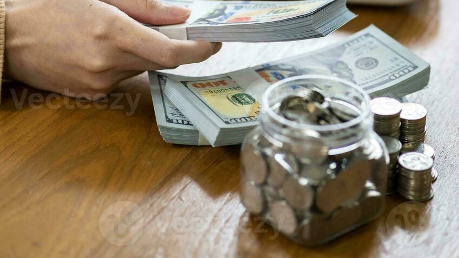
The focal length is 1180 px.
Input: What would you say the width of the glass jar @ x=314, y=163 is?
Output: 80 mm
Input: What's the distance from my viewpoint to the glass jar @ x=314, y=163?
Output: 633 mm
